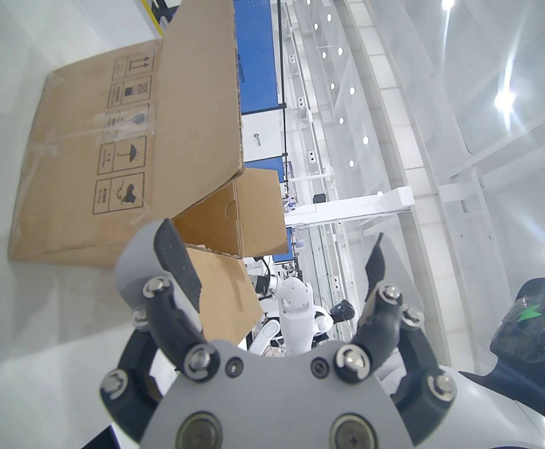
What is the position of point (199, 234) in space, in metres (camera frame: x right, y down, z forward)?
(-0.188, 0.025, 0.483)

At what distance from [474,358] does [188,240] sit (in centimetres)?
669.5

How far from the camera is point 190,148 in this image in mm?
135

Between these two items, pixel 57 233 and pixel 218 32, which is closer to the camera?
pixel 218 32

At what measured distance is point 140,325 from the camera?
0.247ft

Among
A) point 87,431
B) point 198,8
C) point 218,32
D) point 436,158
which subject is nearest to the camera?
point 218,32

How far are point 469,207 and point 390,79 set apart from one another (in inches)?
139.90

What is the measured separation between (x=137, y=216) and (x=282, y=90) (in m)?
3.164

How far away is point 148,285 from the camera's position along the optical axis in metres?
0.076

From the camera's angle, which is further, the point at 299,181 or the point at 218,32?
the point at 299,181

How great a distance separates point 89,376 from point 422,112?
621.5cm

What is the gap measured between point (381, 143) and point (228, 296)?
6103 mm

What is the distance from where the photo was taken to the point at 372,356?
2.44 inches

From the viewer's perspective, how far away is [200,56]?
142mm

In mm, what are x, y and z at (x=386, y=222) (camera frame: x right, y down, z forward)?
(3202, -60, 5988)

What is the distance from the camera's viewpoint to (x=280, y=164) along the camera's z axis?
4.113 metres

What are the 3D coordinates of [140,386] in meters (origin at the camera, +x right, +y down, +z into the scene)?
(-0.047, 0.055, 0.065)

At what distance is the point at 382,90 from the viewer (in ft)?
15.712

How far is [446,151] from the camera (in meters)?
4.239

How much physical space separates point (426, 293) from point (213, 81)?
6344 mm

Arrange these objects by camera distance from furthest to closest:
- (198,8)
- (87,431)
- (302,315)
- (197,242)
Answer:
(302,315), (197,242), (87,431), (198,8)

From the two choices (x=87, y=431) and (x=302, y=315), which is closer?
(x=87, y=431)

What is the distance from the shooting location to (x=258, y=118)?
10.056ft
